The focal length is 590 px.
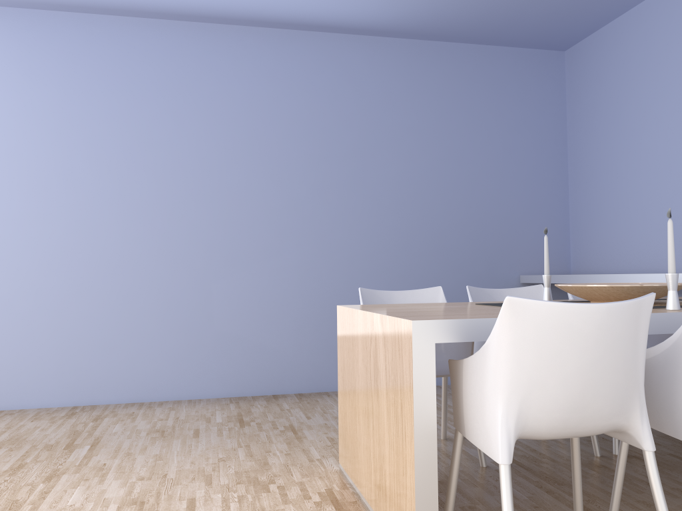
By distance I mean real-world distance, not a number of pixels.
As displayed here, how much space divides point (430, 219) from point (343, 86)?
122cm

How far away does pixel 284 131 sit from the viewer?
4.36m

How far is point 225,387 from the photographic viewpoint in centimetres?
420

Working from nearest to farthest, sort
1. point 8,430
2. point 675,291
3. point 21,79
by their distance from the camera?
point 675,291, point 8,430, point 21,79

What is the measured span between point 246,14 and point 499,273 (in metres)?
2.72

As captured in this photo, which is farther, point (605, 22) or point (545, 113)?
point (545, 113)

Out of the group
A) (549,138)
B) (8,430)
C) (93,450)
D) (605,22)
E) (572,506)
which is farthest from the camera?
(549,138)

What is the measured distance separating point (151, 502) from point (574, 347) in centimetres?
166

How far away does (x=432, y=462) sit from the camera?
1.68 metres

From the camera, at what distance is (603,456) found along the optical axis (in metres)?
2.72

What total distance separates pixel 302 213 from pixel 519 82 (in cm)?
211

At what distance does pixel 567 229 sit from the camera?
15.9 feet

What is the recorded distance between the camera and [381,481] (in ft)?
6.50

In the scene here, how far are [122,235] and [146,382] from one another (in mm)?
1027

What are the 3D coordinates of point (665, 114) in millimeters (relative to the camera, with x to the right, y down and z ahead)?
(2107, -920, 3841)

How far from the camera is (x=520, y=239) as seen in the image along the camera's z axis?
475 centimetres

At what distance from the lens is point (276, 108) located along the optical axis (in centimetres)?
436

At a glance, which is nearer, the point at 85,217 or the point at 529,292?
the point at 529,292

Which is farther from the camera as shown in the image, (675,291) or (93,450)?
(93,450)

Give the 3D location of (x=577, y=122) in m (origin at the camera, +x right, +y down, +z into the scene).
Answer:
(1.90, -1.07, 4.75)

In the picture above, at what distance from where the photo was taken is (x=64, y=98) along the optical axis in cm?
404

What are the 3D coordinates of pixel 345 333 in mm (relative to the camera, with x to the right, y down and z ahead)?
(21, 326, 2485)

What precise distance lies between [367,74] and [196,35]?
4.21ft
